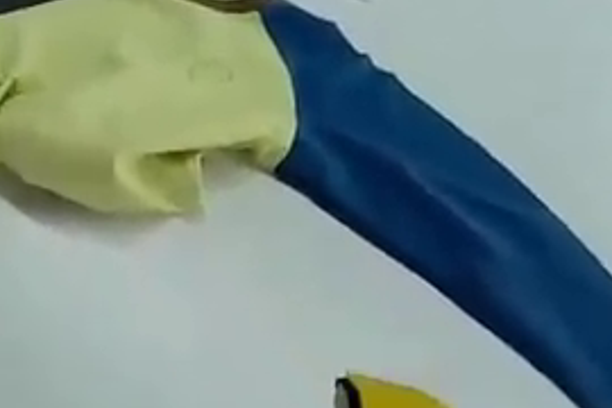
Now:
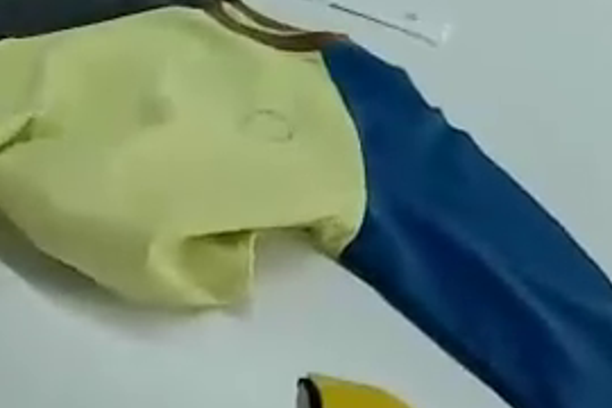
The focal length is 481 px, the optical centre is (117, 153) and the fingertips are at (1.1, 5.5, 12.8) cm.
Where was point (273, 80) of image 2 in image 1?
[215, 36]
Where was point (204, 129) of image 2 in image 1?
[155, 75]
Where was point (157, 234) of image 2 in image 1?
[118, 155]
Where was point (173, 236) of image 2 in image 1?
[132, 156]
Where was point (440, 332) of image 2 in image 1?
[366, 229]
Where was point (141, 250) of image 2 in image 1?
[106, 171]
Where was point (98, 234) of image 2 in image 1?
[68, 158]
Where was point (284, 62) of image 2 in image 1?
[225, 21]
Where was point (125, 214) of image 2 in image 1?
[90, 140]
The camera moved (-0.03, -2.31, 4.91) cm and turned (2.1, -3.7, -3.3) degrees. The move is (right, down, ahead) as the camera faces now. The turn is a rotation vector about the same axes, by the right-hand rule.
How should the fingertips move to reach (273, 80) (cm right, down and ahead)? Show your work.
In image 1: (215, 36)
Lens distortion: too large to triangulate
Depth by eye: about 31.4 cm
Right of the camera: about 10.6 cm
Down from the camera: about -5.0 cm
Offset = (right, down, depth) - fingertips = (10.6, -5.0, 31.4) - (1.1, 5.5, 12.8) = (9.5, -10.5, 18.6) cm
Between the fingers? no
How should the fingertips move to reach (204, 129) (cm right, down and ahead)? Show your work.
In image 1: (155, 75)
Lens distortion: small
Corrected for the turn = (155, 75) rotated by (-2.1, 3.7, 3.3) degrees = (190, 96)
Disparity in y = 96 - 129 = -33 px
Pixels from centre = 96 - 153 = -57 px
Depth = (focal length * move down - pixels from centre * move ahead) / disparity = (481 * (-2.31) - (-57) * 4.91) / (-33) = (-1111.11 - (-279.87)) / (-33) = -831.24 / (-33) = 25.2 cm
Right of the camera = (x - centre x) * depth / focal length = (204 - 117) * 25.2 / 481 = 4.6 cm
Down from the camera = (y - centre y) * depth / focal length = (129 - 153) * 25.2 / 481 = -1.3 cm
Offset = (right, down, depth) - fingertips = (4.6, -1.3, 25.2) - (1.1, 5.5, 12.8) = (3.5, -6.8, 12.4) cm
Between the fingers? no
